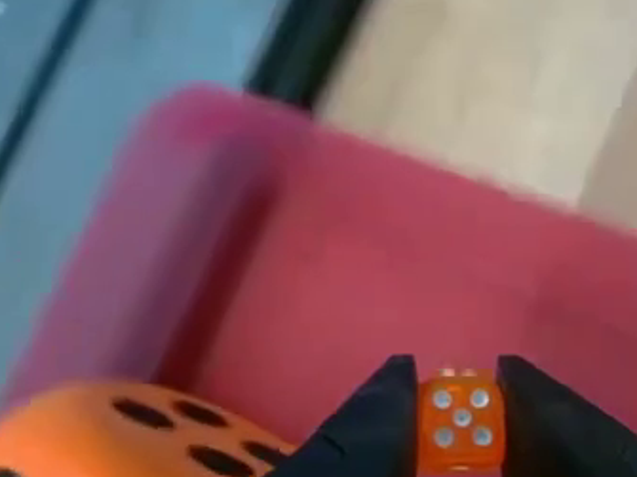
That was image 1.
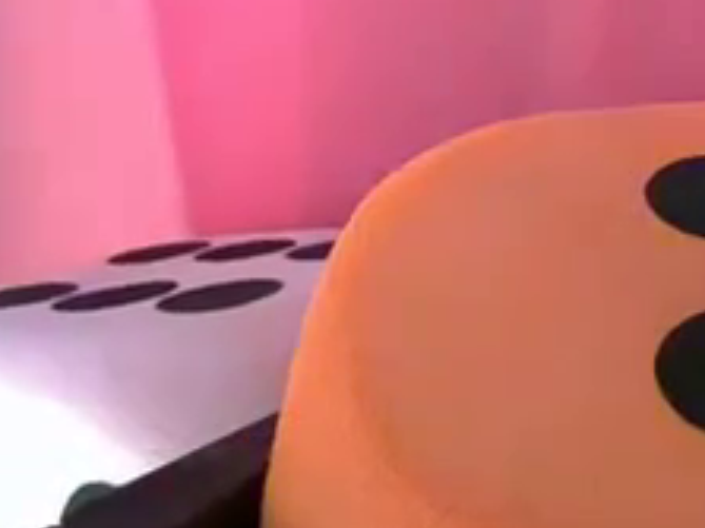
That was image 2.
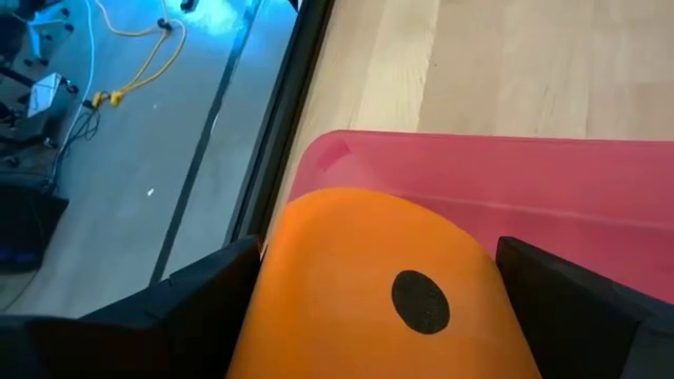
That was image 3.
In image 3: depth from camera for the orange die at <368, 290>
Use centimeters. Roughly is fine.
8 centimeters
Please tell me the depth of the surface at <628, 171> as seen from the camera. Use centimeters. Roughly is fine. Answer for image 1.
18 centimeters
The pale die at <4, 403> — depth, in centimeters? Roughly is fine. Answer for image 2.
15 centimeters
